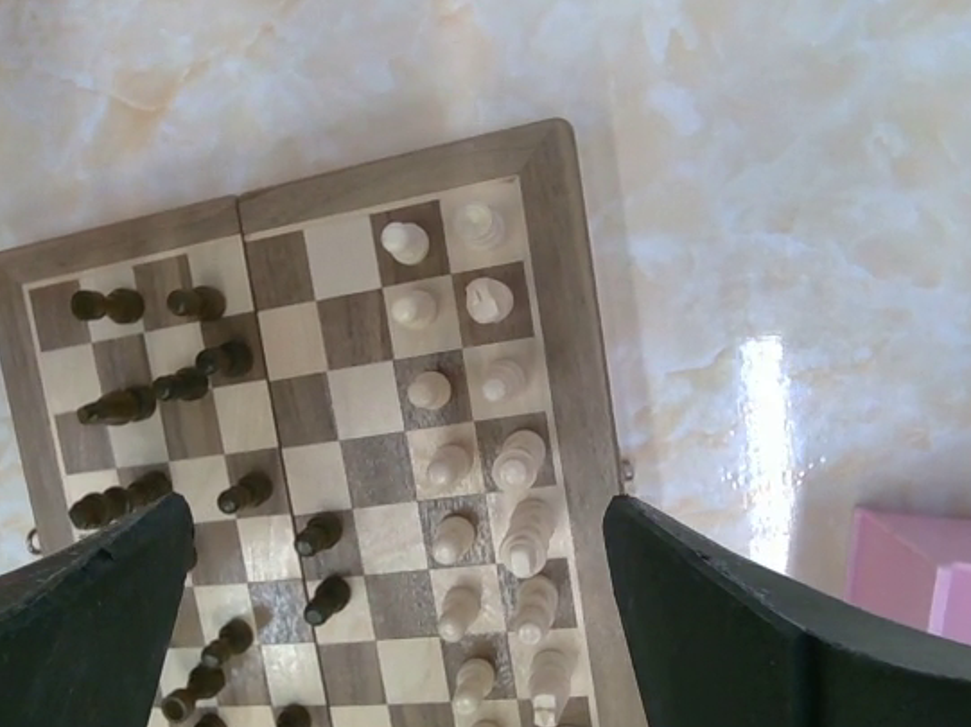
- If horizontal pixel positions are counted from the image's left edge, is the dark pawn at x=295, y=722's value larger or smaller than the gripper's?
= smaller
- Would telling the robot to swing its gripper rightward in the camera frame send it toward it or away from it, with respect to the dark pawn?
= away from it
